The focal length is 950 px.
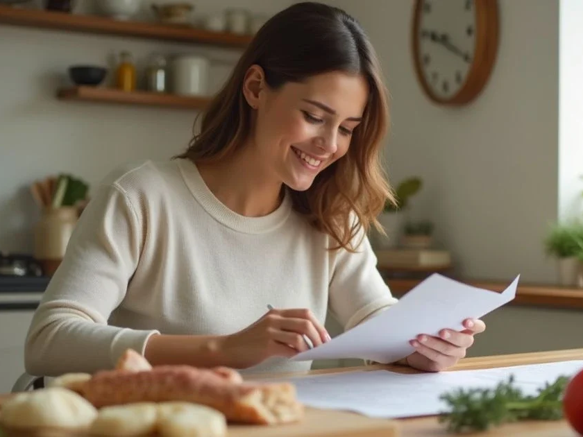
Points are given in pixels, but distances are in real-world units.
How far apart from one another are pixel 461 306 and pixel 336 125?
0.48 m

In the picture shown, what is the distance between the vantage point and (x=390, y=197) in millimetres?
1960

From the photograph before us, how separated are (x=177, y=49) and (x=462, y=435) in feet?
11.4

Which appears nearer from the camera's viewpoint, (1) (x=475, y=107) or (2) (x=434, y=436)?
(2) (x=434, y=436)

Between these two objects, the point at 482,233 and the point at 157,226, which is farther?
the point at 482,233

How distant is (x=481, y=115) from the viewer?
3.67 meters

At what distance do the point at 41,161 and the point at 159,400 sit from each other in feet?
10.3

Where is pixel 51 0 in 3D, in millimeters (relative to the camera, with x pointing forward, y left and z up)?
(3795, 956, 871)

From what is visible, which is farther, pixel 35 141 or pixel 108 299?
pixel 35 141

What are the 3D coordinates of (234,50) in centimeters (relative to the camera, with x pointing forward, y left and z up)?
(439, 26, 77)

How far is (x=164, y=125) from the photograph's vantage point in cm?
423

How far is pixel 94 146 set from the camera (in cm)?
404

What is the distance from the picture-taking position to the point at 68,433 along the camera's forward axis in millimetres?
860

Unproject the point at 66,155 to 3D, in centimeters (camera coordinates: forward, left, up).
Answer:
(398, 94, 27)

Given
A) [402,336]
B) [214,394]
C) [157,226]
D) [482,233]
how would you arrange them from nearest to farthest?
1. [214,394]
2. [402,336]
3. [157,226]
4. [482,233]

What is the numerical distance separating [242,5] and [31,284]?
1.70 meters

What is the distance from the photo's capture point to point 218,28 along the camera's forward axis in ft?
13.6

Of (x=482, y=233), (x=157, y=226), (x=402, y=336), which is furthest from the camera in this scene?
(x=482, y=233)

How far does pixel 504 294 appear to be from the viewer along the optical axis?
4.86ft

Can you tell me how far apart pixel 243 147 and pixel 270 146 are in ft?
0.38

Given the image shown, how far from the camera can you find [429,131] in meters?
3.94

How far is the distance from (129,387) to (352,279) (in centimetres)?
112

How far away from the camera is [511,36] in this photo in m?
3.52
